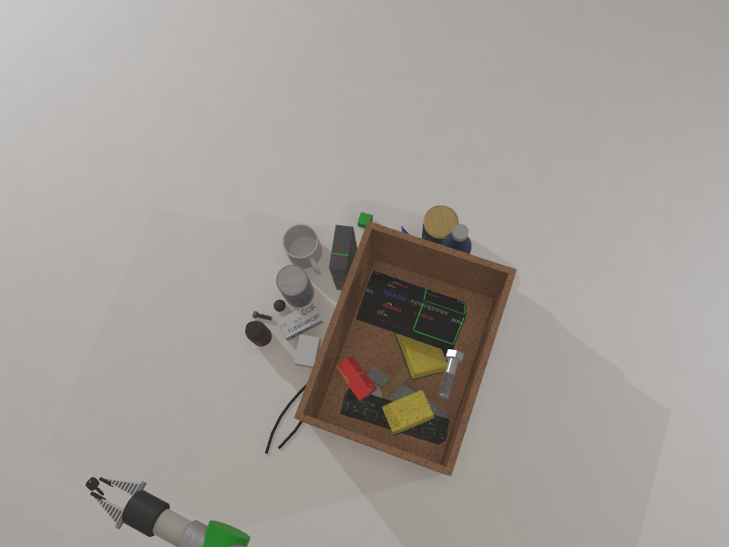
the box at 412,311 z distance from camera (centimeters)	135
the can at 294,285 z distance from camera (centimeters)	146
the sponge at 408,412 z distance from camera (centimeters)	136
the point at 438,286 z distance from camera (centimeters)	157
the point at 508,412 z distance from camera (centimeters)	149
